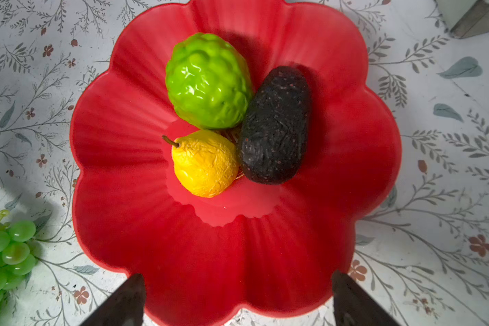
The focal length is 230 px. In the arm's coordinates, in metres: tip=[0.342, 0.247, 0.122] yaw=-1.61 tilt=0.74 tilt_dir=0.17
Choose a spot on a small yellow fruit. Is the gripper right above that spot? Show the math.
Small yellow fruit: pixel (205, 161)
Spot straight below the gripper: (259, 255)
Error right in the image ≈ -0.035 m
Error up in the image ≈ 0.065 m
Image right, in the arm's axes = (cos(yaw), sin(yaw)) = (cos(-1.61), sin(-1.61)) = (-0.039, -0.999)
Image up, in the arm's axes = (-sin(yaw), cos(yaw)) = (0.999, -0.039)
Move = error right × image right + error up × image up = -0.035 × (-0.039, -0.999) + 0.065 × (0.999, -0.039) = (0.066, 0.032) m
Target = tip + move = (0.342, 0.247) + (0.066, 0.032) = (0.408, 0.279) m
Distance to move = √(0.066² + 0.032²) = 0.073 m
Lined up (within 0.02 m)? 0.073 ≥ 0.02, so no
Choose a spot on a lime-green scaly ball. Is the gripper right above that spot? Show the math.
Lime-green scaly ball: pixel (207, 73)
Spot straight below the gripper: (259, 255)
Error right in the image ≈ -0.027 m
Error up in the image ≈ 0.118 m
Image right, in the arm's axes = (cos(yaw), sin(yaw)) = (cos(-1.61), sin(-1.61)) = (-0.039, -0.999)
Image up, in the arm's axes = (-sin(yaw), cos(yaw)) = (0.999, -0.039)
Move = error right × image right + error up × image up = -0.027 × (-0.039, -0.999) + 0.118 × (0.999, -0.039) = (0.119, 0.022) m
Target = tip + move = (0.342, 0.247) + (0.119, 0.022) = (0.461, 0.269) m
Distance to move = √(0.119² + 0.022²) = 0.121 m
Lined up (within 0.02 m)? 0.121 ≥ 0.02, so no
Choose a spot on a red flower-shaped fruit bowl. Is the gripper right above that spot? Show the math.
Red flower-shaped fruit bowl: pixel (251, 248)
Spot straight below the gripper: (259, 255)
Error right in the image ≈ -0.007 m
Error up in the image ≈ 0.005 m
Image right, in the arm's axes = (cos(yaw), sin(yaw)) = (cos(-1.61), sin(-1.61)) = (-0.039, -0.999)
Image up, in the arm's axes = (-sin(yaw), cos(yaw)) = (0.999, -0.039)
Move = error right × image right + error up × image up = -0.007 × (-0.039, -0.999) + 0.005 × (0.999, -0.039) = (0.005, 0.007) m
Target = tip + move = (0.342, 0.247) + (0.005, 0.007) = (0.347, 0.254) m
Distance to move = √(0.005² + 0.007²) = 0.009 m
Lined up (within 0.02 m)? 0.009 < 0.02, so yes
